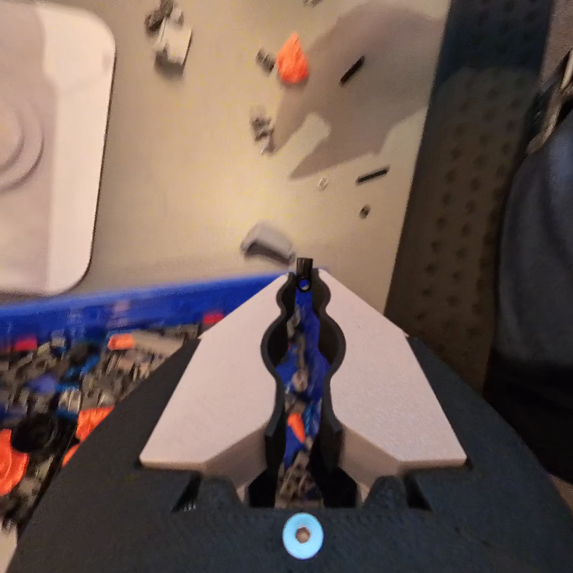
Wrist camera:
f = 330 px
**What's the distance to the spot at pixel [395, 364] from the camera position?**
8.3 cm

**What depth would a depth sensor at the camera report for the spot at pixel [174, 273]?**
28.0 cm

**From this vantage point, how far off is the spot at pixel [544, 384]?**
22.7 cm

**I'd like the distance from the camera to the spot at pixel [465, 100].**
29.9 cm

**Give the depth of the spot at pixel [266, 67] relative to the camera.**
30.6 cm

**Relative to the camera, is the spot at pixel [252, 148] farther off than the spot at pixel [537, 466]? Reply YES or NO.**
YES

